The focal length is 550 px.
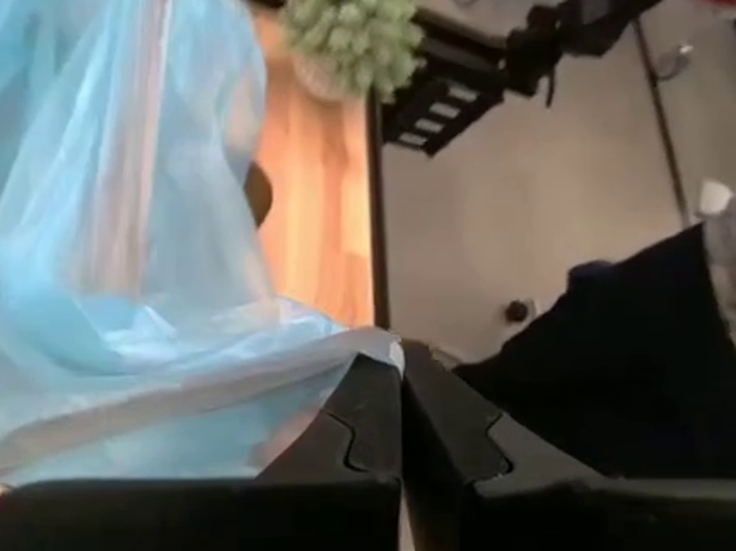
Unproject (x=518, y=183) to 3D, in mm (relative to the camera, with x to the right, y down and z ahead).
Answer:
(487, -300, 1817)

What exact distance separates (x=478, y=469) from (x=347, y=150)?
24.06 inches

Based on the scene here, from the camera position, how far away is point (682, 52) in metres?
2.450

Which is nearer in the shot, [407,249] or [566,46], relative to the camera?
[566,46]

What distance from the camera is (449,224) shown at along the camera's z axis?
1617mm

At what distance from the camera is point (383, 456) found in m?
0.064

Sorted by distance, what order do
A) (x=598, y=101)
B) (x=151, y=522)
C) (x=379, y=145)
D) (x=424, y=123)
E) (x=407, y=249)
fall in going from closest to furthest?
1. (x=151, y=522)
2. (x=379, y=145)
3. (x=424, y=123)
4. (x=407, y=249)
5. (x=598, y=101)

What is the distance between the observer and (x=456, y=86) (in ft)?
2.550

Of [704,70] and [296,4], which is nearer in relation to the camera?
[296,4]

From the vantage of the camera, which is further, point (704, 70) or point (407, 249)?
point (704, 70)

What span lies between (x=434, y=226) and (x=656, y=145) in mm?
1290

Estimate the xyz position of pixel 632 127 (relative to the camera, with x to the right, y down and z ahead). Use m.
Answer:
(1.067, -0.601, 2.258)

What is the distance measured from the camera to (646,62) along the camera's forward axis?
2.483 metres

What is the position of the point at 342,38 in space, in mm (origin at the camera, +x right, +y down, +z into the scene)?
(-25, -230, 535)

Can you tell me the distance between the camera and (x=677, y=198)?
2250 mm

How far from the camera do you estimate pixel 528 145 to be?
1902 millimetres

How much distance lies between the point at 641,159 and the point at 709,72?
3.020ft

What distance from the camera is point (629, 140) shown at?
2.212 meters

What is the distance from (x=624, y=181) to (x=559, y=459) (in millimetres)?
2283

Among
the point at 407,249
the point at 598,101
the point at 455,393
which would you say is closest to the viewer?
the point at 455,393

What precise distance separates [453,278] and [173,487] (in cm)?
154.6

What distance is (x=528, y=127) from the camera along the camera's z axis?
1936 millimetres

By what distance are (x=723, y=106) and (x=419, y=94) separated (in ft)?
8.322
